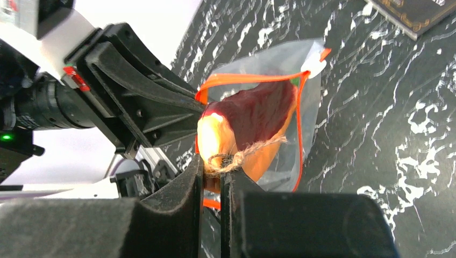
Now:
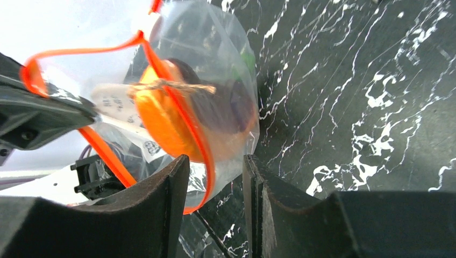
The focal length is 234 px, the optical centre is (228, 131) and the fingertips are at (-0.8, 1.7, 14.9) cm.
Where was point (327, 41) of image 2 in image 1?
[367, 72]
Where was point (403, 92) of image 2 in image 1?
[446, 120]
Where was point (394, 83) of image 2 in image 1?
[437, 111]
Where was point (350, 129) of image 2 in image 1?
[394, 153]
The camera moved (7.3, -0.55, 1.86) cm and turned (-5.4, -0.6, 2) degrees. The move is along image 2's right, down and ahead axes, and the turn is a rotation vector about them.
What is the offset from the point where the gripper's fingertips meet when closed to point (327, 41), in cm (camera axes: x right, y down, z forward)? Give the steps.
Same point in image 1: (367, 72)
Lens distortion: small
Without the rotation = (367, 72) rotated by (5.4, 0.6, -2) degrees = (372, 42)
Disparity in x = 372 - 327 = 45 px
Pixels from centre = 372 - 228 = 144 px
Depth = (focal length × move right - pixels from centre × move ahead) / disparity = (234 × 7.3 - 144 × 1.86) / 45 = (1708.2 - 267.84) / 45 = 1440.36 / 45 = 32.0 cm
Right of the camera ≈ 13.7 cm
Down from the camera ≈ -12.4 cm
Offset = (right, down, depth) - fingertips = (13.7, -12.4, 32.0) - (-0.8, 1.7, 14.9) = (14.5, -14.1, 17.1) cm
Between the fingers? no
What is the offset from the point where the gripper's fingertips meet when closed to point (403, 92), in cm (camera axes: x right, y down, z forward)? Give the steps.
Same point in image 1: (446, 120)
Lens distortion: small
Without the rotation = (446, 120) rotated by (5.4, 0.6, -2) degrees = (452, 90)
Disparity in x = 452 - 403 = 49 px
Pixels from centre = 452 - 228 = 224 px
Depth = (focal length × move right - pixels from centre × move ahead) / disparity = (234 × 7.3 - 224 × 1.86) / 49 = (1708.2 - 416.64) / 49 = 1291.56 / 49 = 26.4 cm
Right of the camera ≈ 20.0 cm
Down from the camera ≈ -4.4 cm
Offset = (right, down, depth) - fingertips = (20.0, -4.4, 26.4) - (-0.8, 1.7, 14.9) = (20.8, -6.1, 11.5) cm
Between the fingers? no
